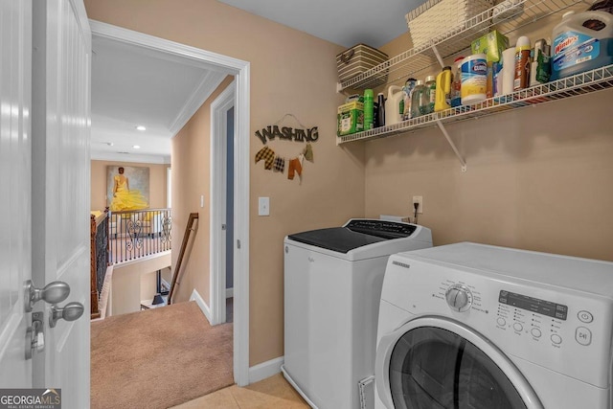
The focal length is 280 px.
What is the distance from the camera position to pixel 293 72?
1944 millimetres

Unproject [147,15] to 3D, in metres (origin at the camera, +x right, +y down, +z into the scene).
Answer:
(-0.84, -0.99, 1.49)

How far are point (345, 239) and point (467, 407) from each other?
0.86 metres

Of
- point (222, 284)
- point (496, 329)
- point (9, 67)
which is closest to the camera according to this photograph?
point (9, 67)

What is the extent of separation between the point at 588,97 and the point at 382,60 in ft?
3.94

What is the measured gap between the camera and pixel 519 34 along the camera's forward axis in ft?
4.62

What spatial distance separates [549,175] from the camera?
4.35 ft

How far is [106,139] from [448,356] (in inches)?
267

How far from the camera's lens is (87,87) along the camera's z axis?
1.21 m

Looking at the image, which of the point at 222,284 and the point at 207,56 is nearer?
the point at 207,56

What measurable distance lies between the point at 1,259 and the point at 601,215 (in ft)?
6.10

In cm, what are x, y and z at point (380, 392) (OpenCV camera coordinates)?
(29, 72, 109)

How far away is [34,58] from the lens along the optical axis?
2.00ft

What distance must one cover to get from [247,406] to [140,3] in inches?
88.4

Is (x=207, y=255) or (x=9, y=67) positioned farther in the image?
(x=207, y=255)

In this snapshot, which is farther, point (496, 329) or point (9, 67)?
point (496, 329)

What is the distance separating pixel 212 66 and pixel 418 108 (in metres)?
1.23

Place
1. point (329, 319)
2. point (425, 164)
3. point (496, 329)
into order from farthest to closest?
point (425, 164) > point (329, 319) > point (496, 329)

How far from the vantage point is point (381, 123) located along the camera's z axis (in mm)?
1873

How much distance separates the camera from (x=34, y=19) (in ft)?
2.02

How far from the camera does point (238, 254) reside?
1.78 meters

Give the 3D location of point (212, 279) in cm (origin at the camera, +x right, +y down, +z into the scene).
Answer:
(-89, 70, 267)

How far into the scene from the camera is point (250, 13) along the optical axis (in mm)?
1781
